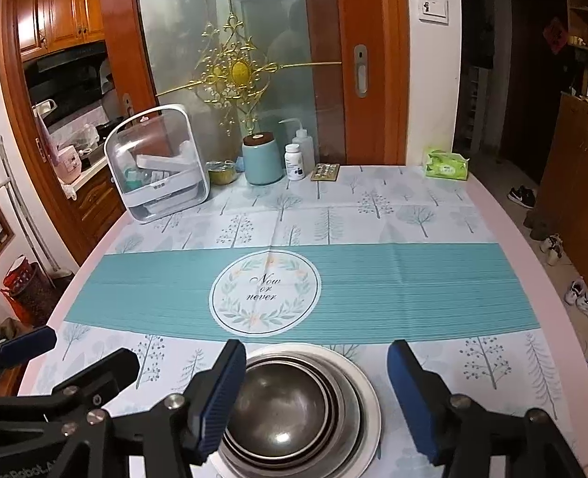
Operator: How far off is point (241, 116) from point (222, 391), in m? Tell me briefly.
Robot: That's roughly 0.882 meters.
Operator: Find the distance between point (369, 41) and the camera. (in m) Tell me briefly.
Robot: Point (369, 41) sits about 0.631 meters away.
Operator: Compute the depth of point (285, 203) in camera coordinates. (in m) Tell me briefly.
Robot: Approximately 0.716 meters.
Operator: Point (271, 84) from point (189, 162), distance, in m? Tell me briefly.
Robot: Best guess: 0.335 meters.
